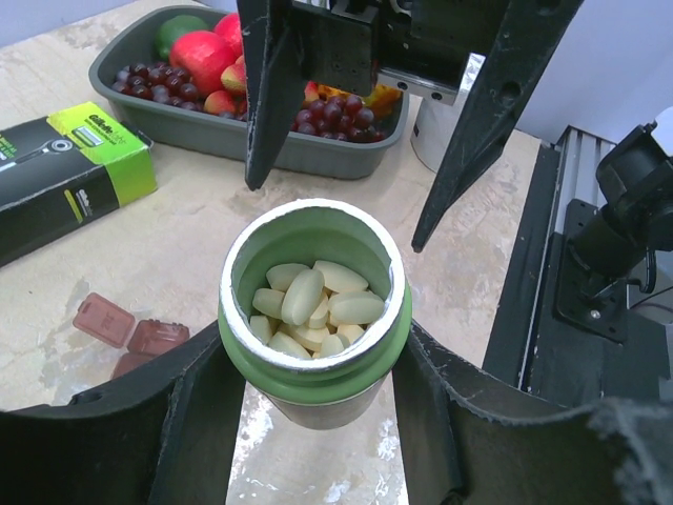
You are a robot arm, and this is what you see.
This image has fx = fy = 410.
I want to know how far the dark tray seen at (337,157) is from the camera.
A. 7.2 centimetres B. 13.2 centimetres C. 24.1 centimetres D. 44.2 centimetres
D.

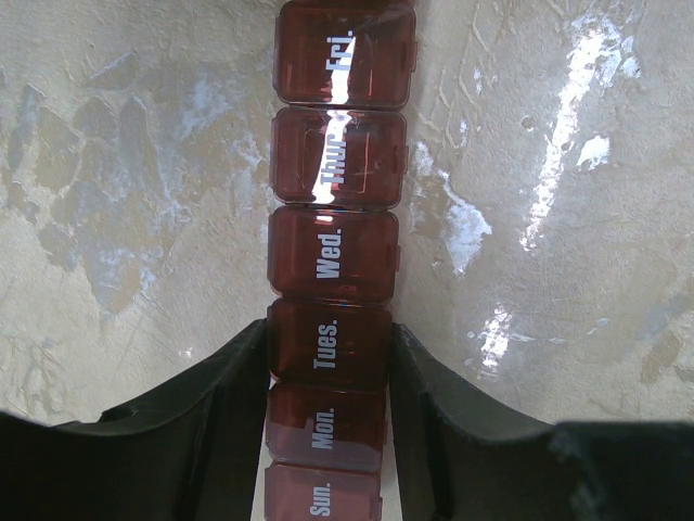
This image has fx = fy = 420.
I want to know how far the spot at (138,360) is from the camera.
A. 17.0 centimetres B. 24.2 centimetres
A.

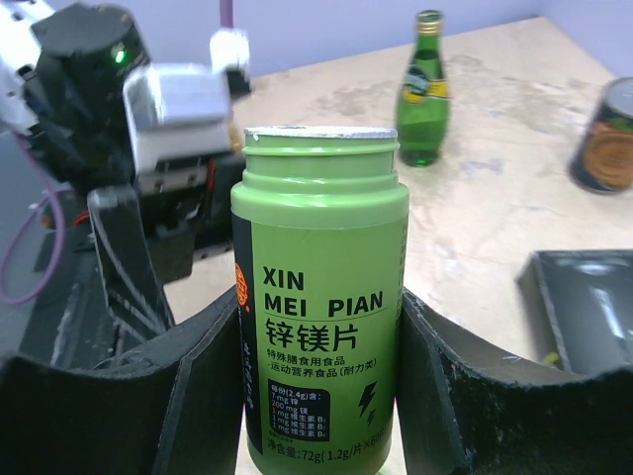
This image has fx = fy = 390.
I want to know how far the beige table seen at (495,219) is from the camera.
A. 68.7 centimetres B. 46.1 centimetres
B.

